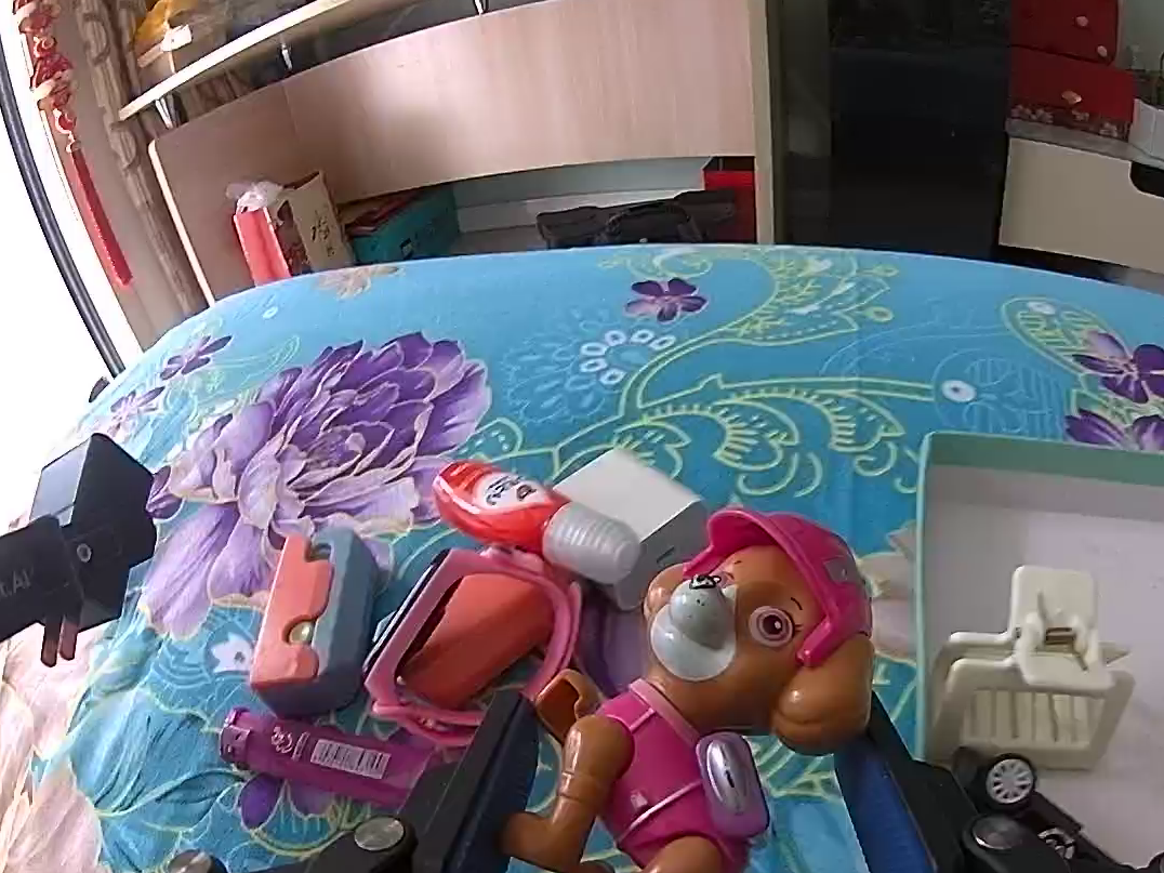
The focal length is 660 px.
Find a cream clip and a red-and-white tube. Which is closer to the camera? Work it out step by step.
Cream clip: at (1034, 675), depth ~ 12.9 cm
Red-and-white tube: at (537, 516), depth ~ 19.0 cm
Comparison: 12.9 < 19.0
Closer: cream clip
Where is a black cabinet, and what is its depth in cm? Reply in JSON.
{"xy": [910, 105], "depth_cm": 92.4}
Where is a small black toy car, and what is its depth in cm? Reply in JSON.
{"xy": [1017, 792], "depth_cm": 12.1}
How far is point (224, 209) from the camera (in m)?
1.088
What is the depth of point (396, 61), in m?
1.118
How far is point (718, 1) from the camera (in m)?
0.969
